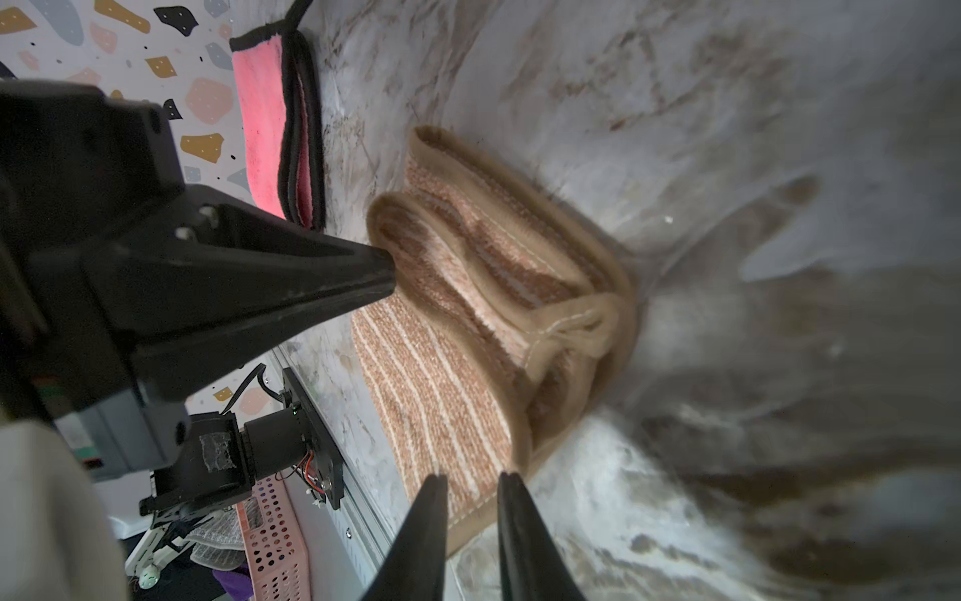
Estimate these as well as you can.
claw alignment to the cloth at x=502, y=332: right: 0.009 metres and up: 0.024 metres
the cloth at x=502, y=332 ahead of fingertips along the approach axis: 0.039 metres
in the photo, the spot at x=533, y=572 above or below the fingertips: below
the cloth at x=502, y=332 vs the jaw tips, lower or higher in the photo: higher
